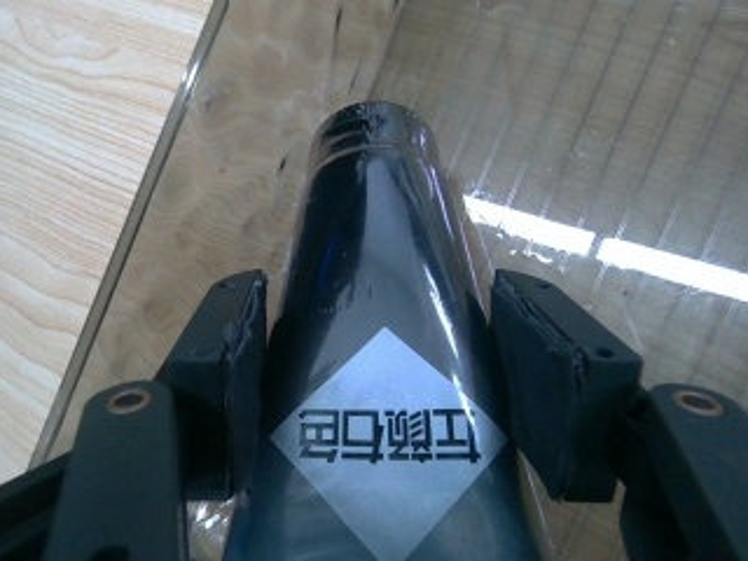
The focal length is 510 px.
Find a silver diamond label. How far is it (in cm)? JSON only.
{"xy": [389, 440], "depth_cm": 7.9}
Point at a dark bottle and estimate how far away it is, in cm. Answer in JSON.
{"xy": [382, 482], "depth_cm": 7.6}
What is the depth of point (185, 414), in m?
0.07
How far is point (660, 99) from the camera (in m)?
0.14
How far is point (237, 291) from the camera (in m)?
0.09
